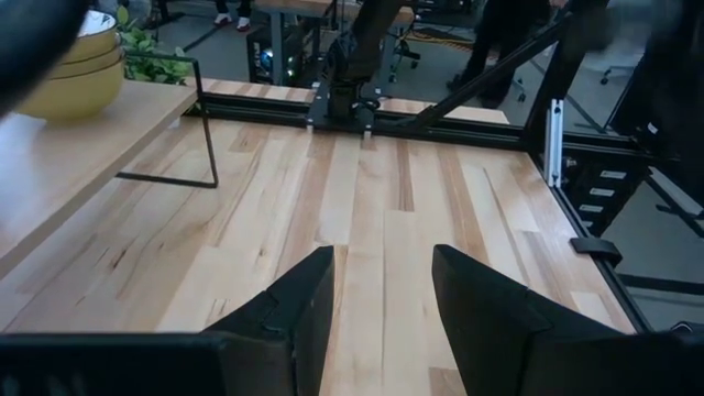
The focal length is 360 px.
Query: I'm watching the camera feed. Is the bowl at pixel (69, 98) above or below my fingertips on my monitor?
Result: The bowl at pixel (69, 98) appears above the fingertips in the picture.
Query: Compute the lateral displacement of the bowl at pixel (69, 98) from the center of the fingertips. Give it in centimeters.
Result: Just about 25.6 cm left.
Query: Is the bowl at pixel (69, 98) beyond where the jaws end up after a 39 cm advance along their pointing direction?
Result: no
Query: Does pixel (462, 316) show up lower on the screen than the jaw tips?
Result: Yes.
